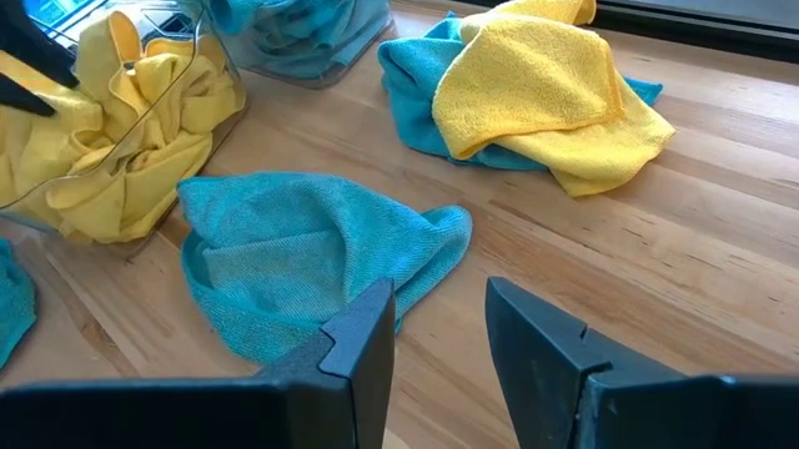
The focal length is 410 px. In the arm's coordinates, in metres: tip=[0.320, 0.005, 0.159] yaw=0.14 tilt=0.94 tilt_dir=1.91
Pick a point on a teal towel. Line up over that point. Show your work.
Teal towel: at (300, 261)
Going straight down, the gripper lands at: (496, 396)
Gap right in the image ≈ -0.137 m
Gap up in the image ≈ 0.099 m
Image right, in the arm's axes = (cos(yaw), sin(yaw)) = (cos(0.14), sin(0.14)) = (0.990, 0.140)
Image up, in the arm's axes = (-sin(yaw), cos(yaw)) = (-0.140, 0.990)
Move = gap right · image right + gap up · image up = -0.137 · (0.990, 0.140) + 0.099 · (-0.140, 0.990) = (-0.149, 0.079) m
Goal = tip + move = (0.320, 0.005) + (-0.149, 0.079) = (0.171, 0.084) m
Length of the move = √((-0.149)² + 0.079²) = 0.169 m
Lined up to begin with (within 0.02 m)? 0.169 ≥ 0.02, so no
